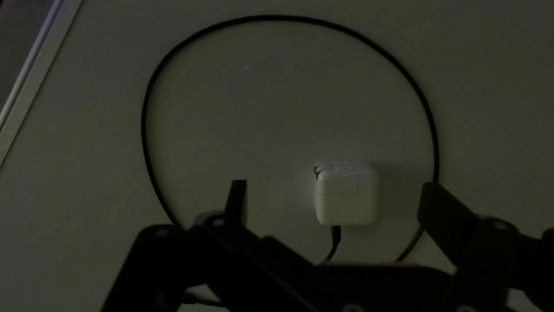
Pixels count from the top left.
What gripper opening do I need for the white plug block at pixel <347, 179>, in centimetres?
4.7

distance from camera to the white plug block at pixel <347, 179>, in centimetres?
23.3

